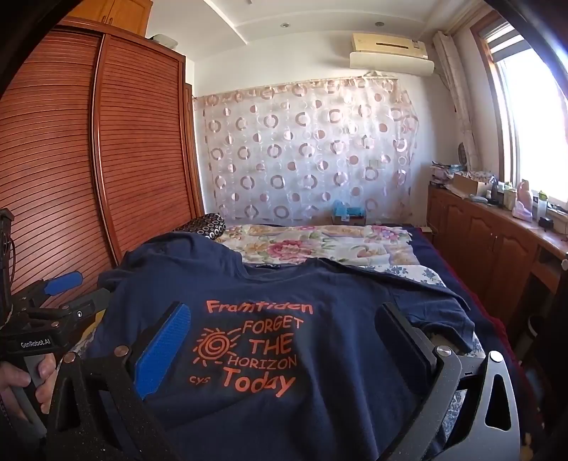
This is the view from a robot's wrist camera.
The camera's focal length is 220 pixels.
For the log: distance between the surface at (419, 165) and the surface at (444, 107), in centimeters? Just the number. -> 75.5
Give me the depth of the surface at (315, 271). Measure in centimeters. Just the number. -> 46.9
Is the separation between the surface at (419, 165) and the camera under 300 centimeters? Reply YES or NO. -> YES
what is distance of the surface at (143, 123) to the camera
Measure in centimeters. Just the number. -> 91.9
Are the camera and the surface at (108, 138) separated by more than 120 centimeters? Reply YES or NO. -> NO
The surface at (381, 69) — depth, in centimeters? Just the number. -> 153.1
